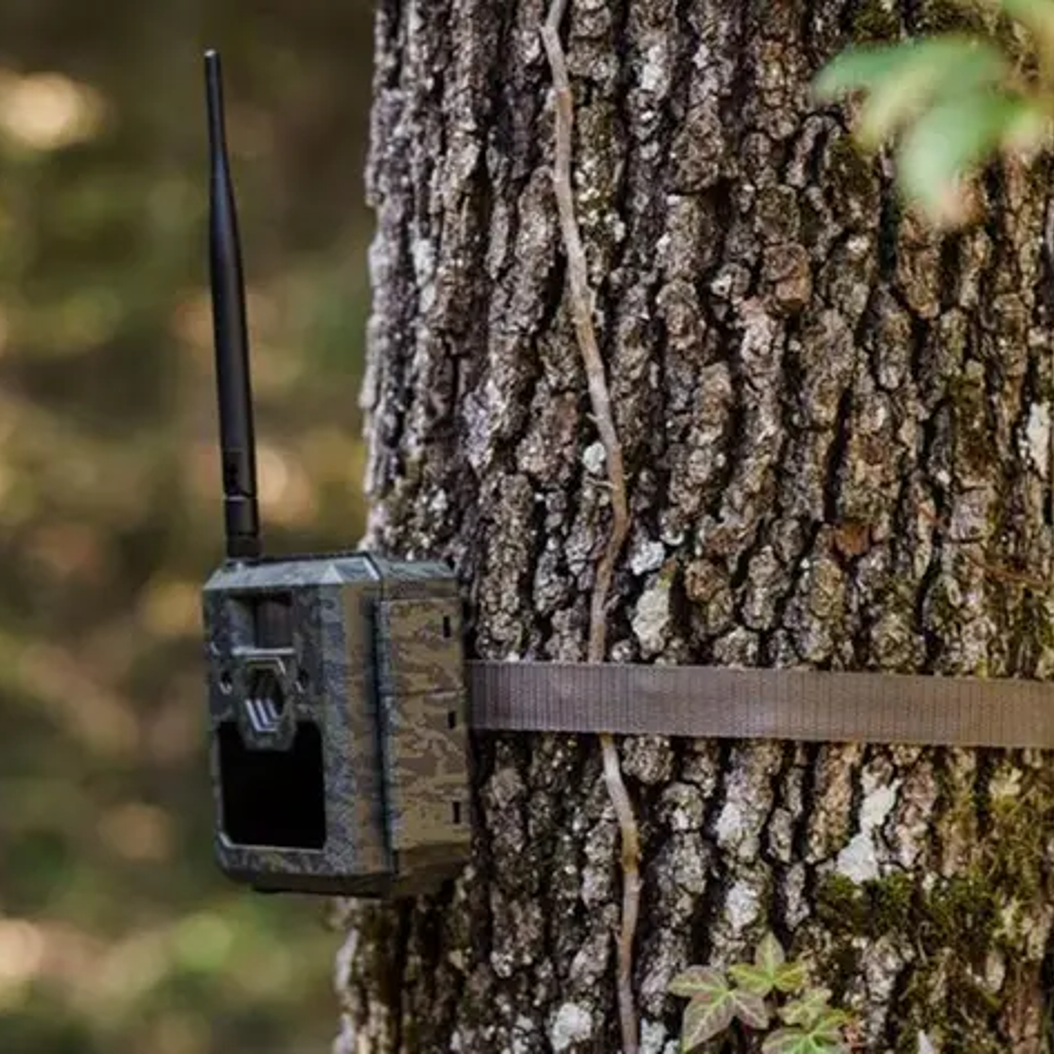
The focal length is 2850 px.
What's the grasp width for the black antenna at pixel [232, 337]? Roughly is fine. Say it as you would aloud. Thirteen millimetres.
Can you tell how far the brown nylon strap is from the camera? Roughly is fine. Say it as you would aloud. One thousand seventy-five millimetres.
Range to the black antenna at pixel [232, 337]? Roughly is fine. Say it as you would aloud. One thousand one hundred forty-eight millimetres.
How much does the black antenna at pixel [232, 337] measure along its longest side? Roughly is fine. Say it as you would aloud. Two hundred three millimetres.
